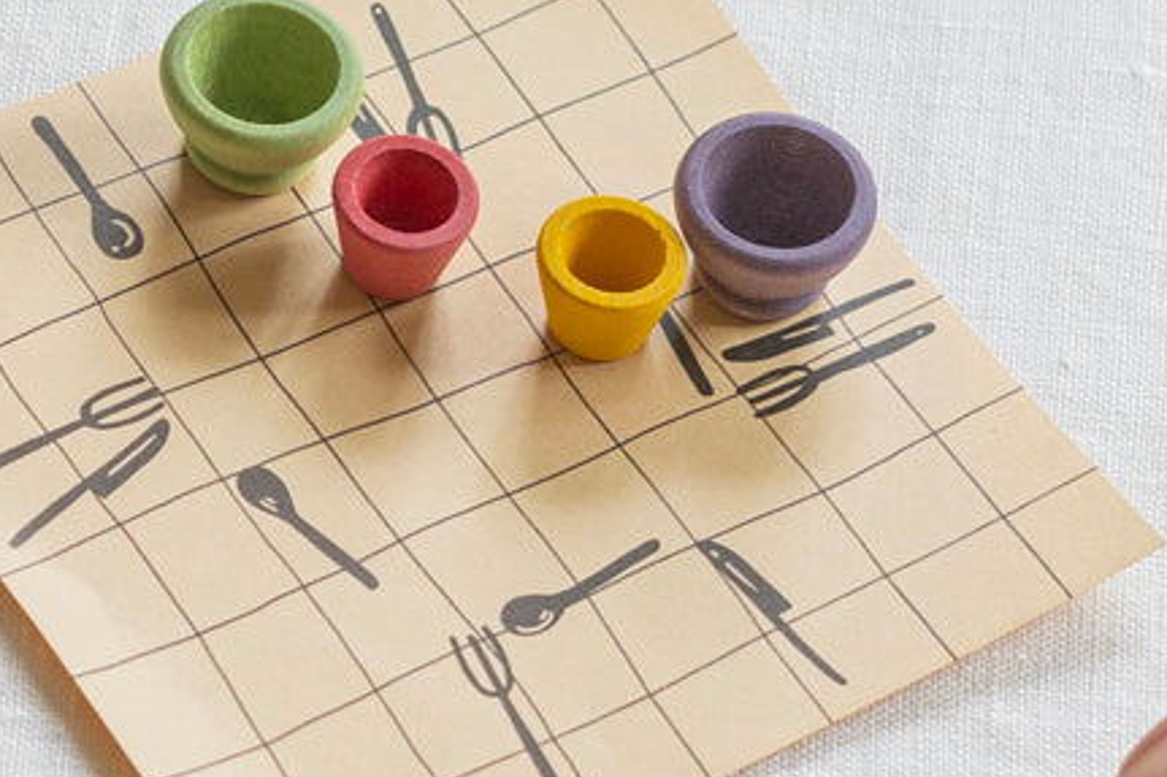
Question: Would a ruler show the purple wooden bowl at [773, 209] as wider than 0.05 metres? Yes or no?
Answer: No

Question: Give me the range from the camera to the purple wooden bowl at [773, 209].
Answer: The depth of the purple wooden bowl at [773, 209] is 0.511 metres.

